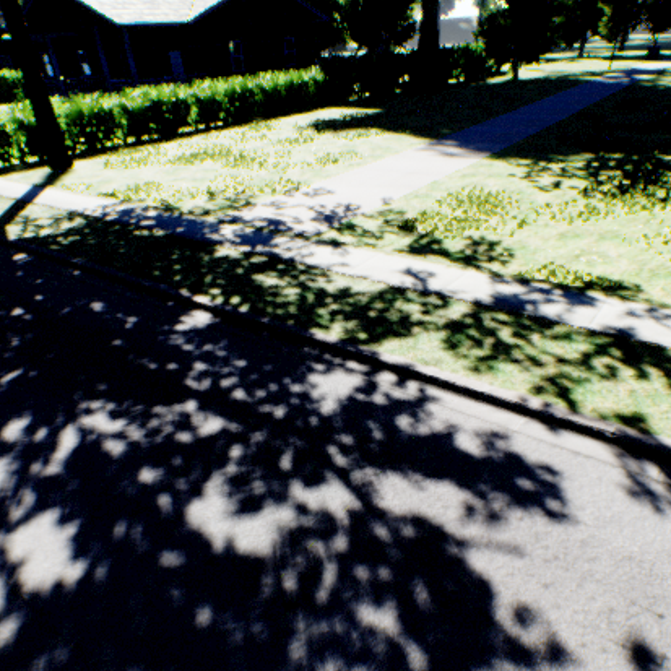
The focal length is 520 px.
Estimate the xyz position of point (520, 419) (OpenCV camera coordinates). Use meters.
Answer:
(2.00, 0.93, 5.52)

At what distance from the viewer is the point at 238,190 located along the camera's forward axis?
1552cm

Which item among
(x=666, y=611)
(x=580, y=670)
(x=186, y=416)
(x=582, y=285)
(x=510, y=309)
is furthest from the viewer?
(x=582, y=285)

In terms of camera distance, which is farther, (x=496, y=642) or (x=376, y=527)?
(x=376, y=527)

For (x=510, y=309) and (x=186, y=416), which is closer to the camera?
(x=186, y=416)

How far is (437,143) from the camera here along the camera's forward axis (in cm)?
2046

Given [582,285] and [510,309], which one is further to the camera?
[582,285]

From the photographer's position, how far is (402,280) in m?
8.83

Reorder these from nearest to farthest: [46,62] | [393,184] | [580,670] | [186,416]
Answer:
[580,670] < [186,416] < [393,184] < [46,62]

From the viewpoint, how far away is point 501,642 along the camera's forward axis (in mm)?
3317

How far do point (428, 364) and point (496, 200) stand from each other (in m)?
8.10

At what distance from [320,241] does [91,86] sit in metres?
37.6

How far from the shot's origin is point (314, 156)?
19.5 m

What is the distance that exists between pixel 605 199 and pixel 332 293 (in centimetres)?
796

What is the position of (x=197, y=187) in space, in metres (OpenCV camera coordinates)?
(-3.97, -4.15, 15.70)

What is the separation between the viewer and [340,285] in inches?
345

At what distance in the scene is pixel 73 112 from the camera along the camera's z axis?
2219 centimetres

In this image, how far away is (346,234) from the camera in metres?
11.4

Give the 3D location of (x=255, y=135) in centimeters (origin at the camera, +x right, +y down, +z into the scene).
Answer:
(-355, -877, 2471)

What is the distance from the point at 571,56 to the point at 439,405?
259 ft

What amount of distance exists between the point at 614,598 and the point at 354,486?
7.40 feet

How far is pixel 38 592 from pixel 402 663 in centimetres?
287

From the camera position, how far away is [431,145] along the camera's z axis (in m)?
20.2
